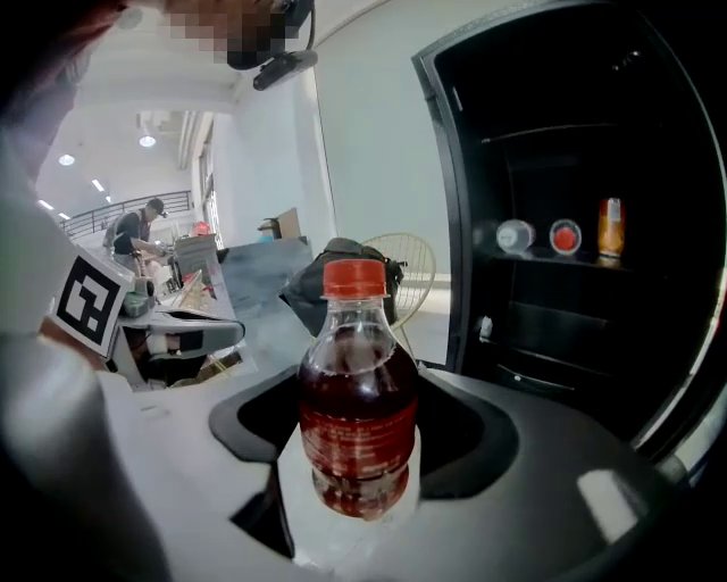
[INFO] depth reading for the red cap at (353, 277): 85 mm.
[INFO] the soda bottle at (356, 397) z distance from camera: 73 mm.
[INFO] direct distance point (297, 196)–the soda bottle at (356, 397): 1225 mm.
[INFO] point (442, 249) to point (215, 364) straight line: 1726 mm.
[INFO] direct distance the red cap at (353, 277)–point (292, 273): 982 mm.
